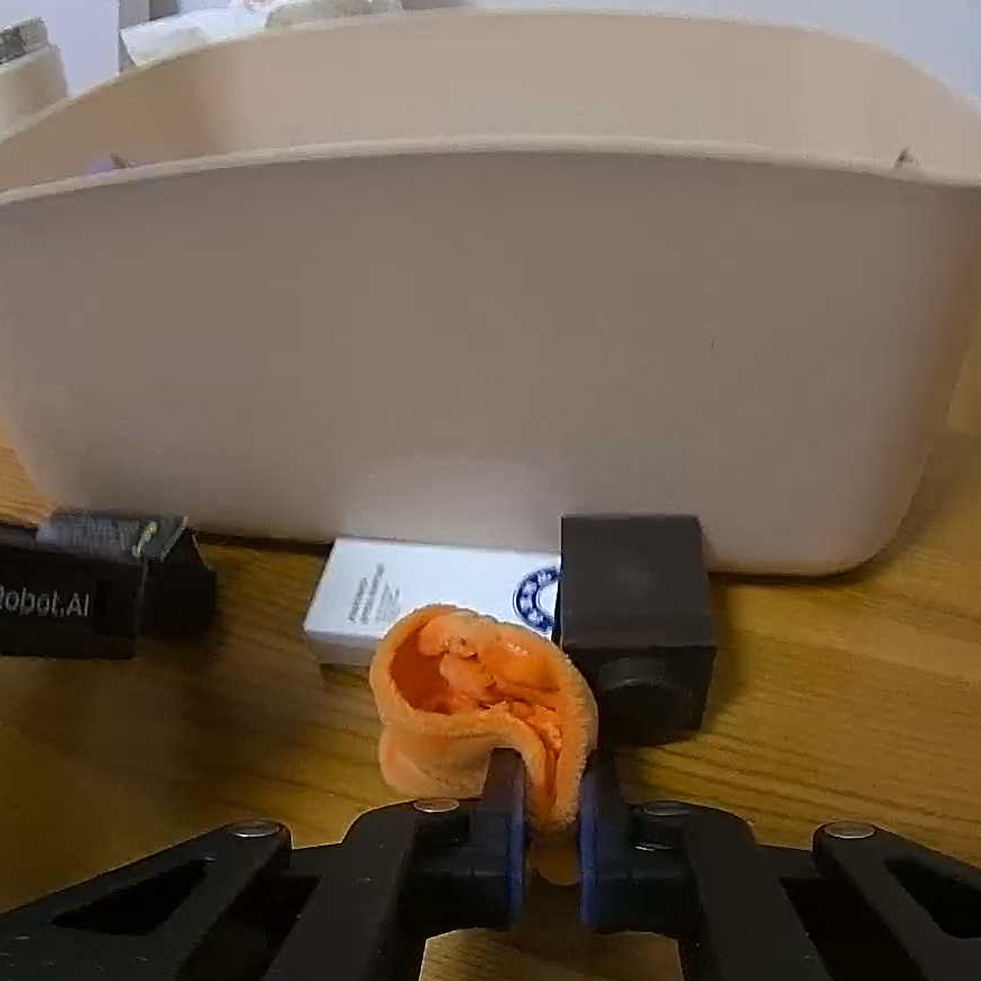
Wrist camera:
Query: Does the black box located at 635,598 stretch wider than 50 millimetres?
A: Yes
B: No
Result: B
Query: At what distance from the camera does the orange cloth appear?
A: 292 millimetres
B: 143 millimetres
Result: B
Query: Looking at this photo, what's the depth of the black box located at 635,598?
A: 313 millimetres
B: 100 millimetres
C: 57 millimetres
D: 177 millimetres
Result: D
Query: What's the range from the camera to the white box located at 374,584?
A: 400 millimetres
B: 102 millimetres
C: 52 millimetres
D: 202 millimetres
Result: D
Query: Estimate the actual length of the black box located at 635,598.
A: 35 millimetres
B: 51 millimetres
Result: B
